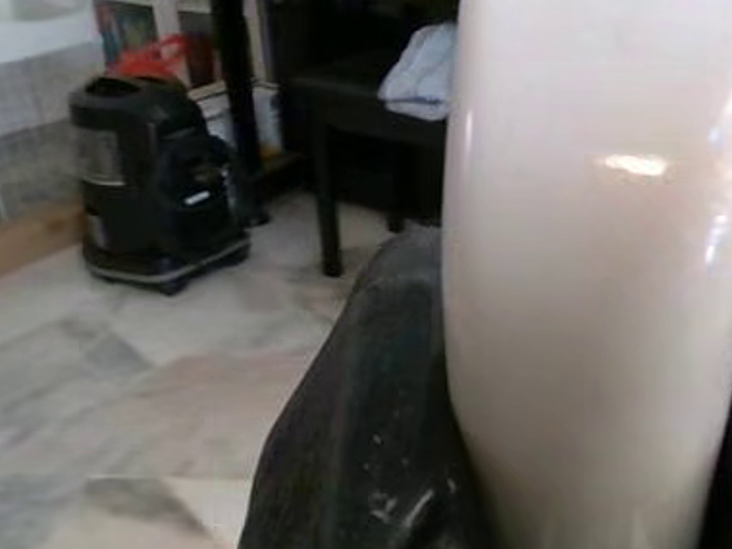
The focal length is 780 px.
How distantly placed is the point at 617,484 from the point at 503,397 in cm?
1.1

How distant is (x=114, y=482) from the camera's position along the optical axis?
1.198m

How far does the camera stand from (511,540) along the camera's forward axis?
62 millimetres

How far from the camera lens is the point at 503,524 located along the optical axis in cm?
6.1

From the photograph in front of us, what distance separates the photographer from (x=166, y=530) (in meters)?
1.112

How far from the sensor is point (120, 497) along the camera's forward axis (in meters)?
1.170

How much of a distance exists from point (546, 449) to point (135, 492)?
1210 millimetres

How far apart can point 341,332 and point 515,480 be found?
0.019 metres

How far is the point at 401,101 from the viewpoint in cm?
130.2

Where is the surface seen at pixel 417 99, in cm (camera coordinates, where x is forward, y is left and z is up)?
(128.5, -8.6, 28.8)

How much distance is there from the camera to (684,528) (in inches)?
2.36

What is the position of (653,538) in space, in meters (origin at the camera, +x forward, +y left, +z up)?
(0.059, -0.022, -0.021)

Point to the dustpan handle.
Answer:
[617,203]

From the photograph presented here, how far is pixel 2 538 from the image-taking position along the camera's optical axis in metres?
1.125
